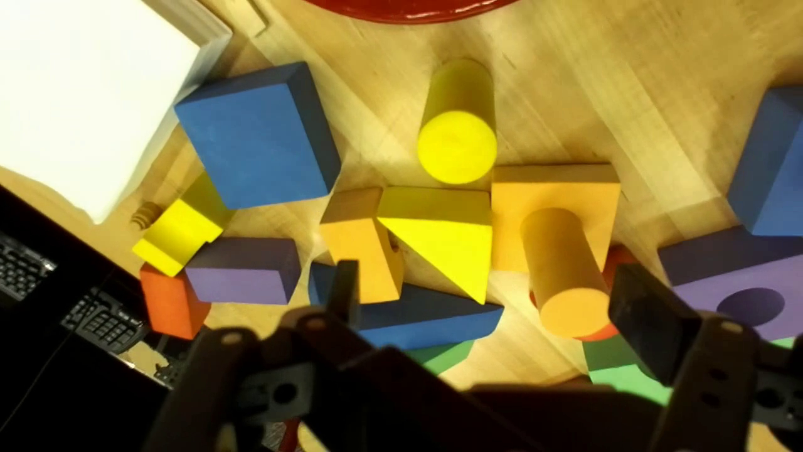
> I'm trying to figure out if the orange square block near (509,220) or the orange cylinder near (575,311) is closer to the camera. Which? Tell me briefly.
Closer: the orange cylinder
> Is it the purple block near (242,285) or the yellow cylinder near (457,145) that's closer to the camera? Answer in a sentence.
The yellow cylinder is in front.
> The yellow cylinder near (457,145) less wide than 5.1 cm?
Yep
